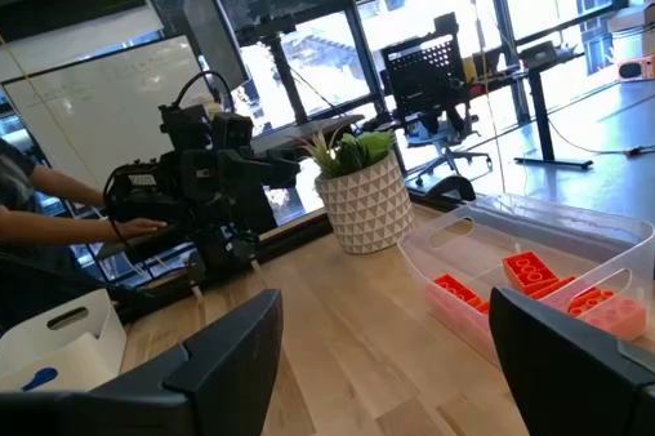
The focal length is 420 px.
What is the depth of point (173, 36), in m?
3.41
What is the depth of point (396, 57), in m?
2.39
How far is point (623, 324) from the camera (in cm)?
31.3
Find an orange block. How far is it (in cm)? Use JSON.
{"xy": [530, 276], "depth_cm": 39.6}
